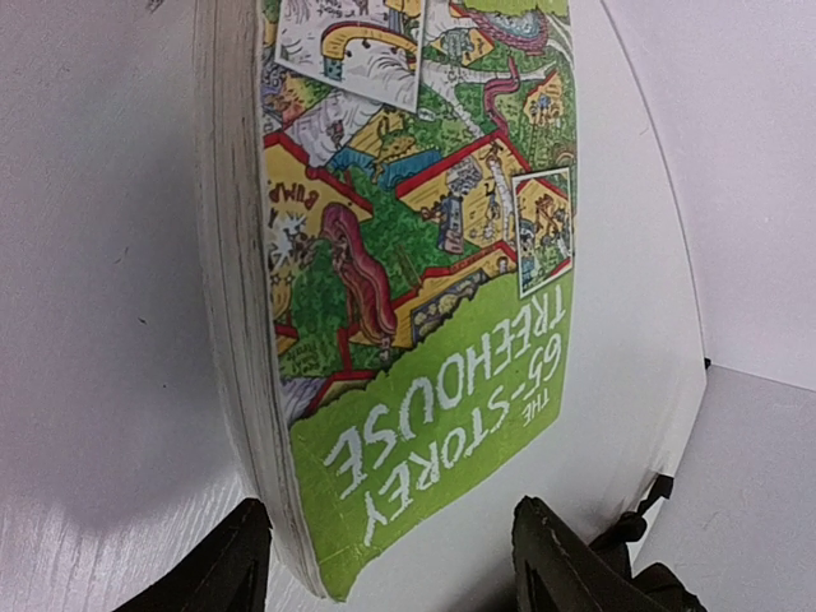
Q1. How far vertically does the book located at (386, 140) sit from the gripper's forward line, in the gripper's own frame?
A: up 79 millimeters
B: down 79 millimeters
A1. A: up 79 millimeters

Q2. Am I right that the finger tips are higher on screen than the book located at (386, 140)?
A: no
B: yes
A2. A: no

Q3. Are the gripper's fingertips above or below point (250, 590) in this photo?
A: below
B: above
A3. B: above

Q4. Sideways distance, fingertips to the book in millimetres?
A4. Left 3 millimeters

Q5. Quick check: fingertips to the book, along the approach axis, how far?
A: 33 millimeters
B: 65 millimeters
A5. A: 33 millimeters

